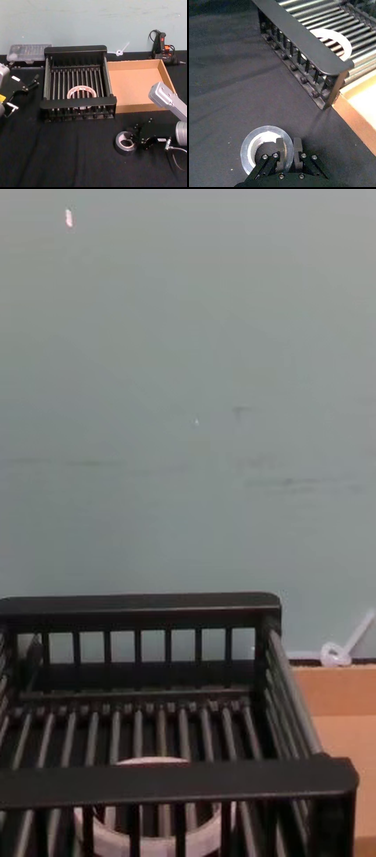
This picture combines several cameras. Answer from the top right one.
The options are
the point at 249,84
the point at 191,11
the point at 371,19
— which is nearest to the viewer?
the point at 249,84

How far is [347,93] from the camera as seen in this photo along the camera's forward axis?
0.206 metres

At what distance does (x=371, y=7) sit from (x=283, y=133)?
33.3 centimetres

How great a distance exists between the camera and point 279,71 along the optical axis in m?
0.269

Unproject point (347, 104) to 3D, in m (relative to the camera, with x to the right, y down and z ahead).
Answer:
(0.083, 0.014, 0.196)

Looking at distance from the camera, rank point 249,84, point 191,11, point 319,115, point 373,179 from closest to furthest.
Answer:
point 373,179 → point 319,115 → point 249,84 → point 191,11

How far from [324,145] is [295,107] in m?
0.067

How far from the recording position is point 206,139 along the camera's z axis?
0.667 ft

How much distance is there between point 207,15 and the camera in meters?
0.382

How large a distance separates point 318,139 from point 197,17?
402mm

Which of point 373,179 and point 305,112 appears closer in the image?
point 373,179

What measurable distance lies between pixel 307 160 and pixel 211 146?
12.7cm

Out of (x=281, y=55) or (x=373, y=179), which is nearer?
(x=373, y=179)

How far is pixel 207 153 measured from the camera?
193mm

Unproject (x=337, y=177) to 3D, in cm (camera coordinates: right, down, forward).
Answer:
(6.3, 9.7, 17.4)

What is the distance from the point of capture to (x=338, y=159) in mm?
185

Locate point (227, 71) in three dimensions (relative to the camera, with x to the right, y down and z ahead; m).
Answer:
(-0.097, -0.040, 0.273)

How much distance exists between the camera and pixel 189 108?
0.758 ft

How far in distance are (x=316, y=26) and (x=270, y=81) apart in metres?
0.174

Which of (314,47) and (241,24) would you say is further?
(241,24)

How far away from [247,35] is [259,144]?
239 mm

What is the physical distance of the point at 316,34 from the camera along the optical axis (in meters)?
0.307

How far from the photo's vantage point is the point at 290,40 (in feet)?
0.599
